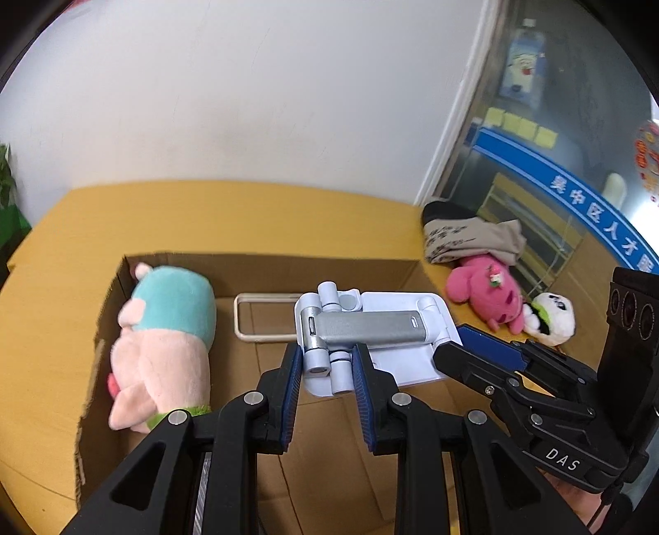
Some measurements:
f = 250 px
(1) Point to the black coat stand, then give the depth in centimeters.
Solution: I can't answer that: there isn't a black coat stand in the photo.
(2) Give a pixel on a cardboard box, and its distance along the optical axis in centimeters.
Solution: column 264, row 268, 33 cm
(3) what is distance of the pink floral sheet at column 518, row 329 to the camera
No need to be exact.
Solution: This image doesn't seem to have a pink floral sheet in it.
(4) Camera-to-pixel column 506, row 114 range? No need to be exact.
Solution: ~60 cm
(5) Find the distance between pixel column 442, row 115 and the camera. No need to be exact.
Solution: ~71 cm
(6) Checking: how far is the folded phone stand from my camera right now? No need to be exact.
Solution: ~13 cm
